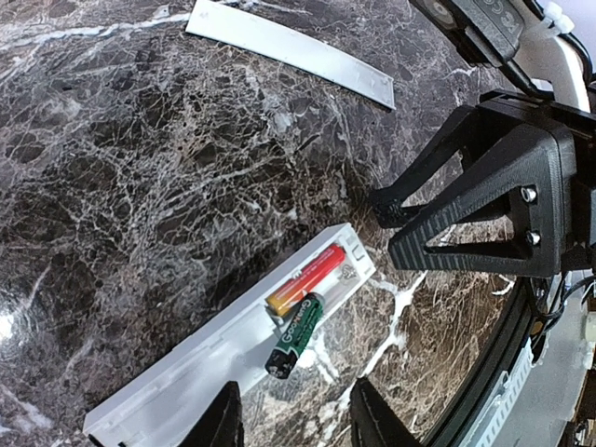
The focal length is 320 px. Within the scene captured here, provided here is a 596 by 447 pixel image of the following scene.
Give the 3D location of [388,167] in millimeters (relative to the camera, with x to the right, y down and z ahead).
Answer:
(65, -38, 202)

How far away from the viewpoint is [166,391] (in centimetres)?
10.2

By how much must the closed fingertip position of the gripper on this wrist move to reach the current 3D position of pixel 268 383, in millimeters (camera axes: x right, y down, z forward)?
(-13, 25, 53)

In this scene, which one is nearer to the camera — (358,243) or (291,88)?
(358,243)

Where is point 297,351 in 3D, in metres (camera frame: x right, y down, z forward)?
(0.003, 0.049, 0.118)

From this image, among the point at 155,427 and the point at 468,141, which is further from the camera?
the point at 468,141

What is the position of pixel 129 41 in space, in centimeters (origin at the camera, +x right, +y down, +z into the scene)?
(-8.3, -9.5, 13.3)

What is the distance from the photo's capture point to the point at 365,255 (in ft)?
0.504

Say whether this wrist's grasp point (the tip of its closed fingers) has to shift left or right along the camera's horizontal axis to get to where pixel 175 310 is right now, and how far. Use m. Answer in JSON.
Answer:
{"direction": "left", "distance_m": 0.053}

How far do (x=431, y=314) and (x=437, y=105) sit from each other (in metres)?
0.174

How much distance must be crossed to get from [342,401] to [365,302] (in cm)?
6.1

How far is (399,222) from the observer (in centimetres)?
16.2

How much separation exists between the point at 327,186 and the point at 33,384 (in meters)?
0.179

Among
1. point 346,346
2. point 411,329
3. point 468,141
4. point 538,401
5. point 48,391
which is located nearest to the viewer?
point 48,391

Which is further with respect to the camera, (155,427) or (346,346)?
(346,346)

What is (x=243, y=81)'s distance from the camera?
0.526 ft

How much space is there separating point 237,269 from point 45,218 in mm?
92

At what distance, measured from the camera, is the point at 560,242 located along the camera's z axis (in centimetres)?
10.0

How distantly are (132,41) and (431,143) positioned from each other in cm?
16.3

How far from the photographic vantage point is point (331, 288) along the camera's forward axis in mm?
145

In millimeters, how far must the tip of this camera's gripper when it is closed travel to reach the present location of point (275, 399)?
64

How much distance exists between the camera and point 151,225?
13.1 cm

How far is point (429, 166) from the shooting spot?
146 mm

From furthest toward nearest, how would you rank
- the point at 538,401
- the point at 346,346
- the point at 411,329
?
the point at 538,401 > the point at 411,329 > the point at 346,346

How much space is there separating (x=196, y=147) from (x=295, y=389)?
0.432 ft

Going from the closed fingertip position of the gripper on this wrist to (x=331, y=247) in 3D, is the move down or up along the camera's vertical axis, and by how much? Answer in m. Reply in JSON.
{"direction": "up", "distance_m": 0.044}

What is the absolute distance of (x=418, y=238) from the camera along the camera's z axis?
4.91 inches
